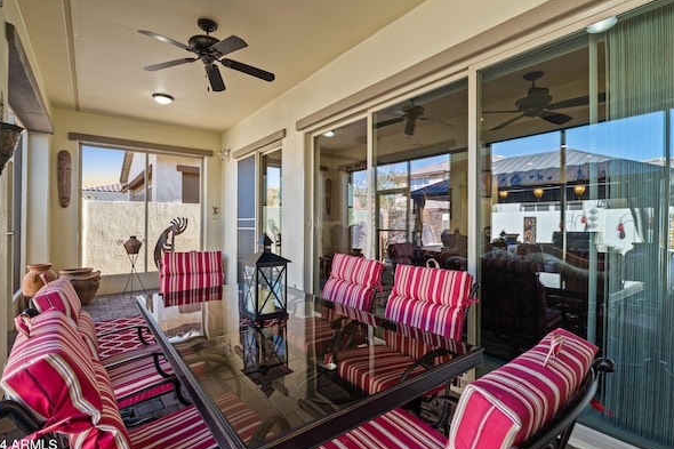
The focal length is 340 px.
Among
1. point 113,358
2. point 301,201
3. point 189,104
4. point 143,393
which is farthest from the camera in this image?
point 189,104

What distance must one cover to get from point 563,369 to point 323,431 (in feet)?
2.18

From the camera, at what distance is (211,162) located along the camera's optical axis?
6.86m

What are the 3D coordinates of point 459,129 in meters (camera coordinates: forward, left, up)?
(2.67, -0.97, 0.75)

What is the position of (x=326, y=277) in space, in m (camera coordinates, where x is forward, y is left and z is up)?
(4.21, 0.13, -0.65)

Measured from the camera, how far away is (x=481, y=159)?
2.48 meters

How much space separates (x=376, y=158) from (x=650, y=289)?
2.35 m

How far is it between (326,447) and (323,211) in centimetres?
323

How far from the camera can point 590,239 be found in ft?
6.39

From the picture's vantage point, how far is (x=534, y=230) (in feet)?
7.33

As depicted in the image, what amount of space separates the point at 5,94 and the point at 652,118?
4121 millimetres

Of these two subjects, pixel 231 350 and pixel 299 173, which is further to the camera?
pixel 299 173

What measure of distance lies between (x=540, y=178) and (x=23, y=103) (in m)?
5.31

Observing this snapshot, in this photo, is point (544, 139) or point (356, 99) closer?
point (544, 139)

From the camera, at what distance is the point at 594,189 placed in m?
1.92

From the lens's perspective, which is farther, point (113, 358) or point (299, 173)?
point (299, 173)

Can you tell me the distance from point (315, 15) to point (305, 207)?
2135 millimetres

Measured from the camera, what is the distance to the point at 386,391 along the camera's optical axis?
1.19 m

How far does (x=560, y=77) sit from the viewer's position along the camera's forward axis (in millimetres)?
2104

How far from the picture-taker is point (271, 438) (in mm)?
942

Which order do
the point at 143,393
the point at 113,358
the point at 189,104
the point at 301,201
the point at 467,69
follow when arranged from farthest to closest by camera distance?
the point at 189,104 > the point at 301,201 > the point at 467,69 > the point at 113,358 > the point at 143,393

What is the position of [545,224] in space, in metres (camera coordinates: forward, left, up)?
(2.18, -1.34, 0.00)

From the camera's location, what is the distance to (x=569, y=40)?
2.03m
